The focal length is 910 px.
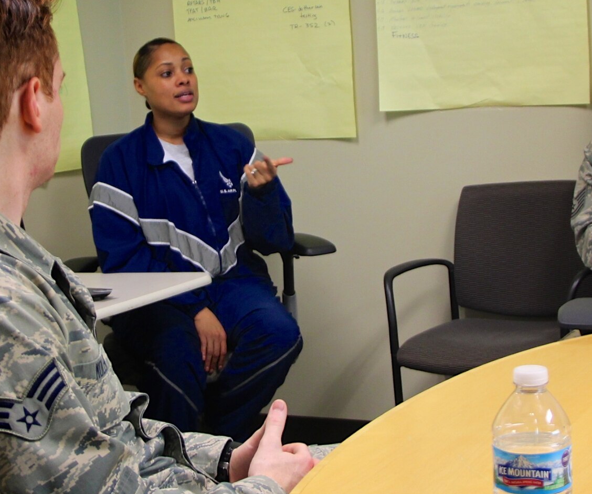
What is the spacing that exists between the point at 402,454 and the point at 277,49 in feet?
8.46

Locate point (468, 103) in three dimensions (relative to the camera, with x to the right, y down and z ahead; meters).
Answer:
(0.61, -0.51, 3.18)

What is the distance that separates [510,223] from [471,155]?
0.32m

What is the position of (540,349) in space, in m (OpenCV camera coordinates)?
(0.43, 0.18, 1.56)

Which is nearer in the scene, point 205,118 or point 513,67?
point 513,67

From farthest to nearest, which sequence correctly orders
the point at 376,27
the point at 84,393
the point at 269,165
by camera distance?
the point at 376,27 → the point at 269,165 → the point at 84,393

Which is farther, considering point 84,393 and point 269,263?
point 269,263

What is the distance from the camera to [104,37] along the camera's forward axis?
3771 mm

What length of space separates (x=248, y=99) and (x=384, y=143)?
58 cm

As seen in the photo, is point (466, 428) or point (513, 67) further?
point (513, 67)

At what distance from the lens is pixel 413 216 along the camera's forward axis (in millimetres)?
3343

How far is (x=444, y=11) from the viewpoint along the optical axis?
317cm

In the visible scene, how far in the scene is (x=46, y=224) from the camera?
359cm

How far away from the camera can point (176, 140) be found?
121 inches

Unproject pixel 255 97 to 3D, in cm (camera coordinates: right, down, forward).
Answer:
(-15, -58, 355)

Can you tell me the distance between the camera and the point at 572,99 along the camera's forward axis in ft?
9.88

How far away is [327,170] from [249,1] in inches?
28.0

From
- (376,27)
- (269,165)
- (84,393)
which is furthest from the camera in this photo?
(376,27)

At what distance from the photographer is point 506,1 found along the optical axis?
3073 mm

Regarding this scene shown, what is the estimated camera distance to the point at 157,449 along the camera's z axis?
1.35 m

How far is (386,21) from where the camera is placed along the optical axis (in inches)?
128

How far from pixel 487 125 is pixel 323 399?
124 cm

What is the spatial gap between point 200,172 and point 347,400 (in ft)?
3.67
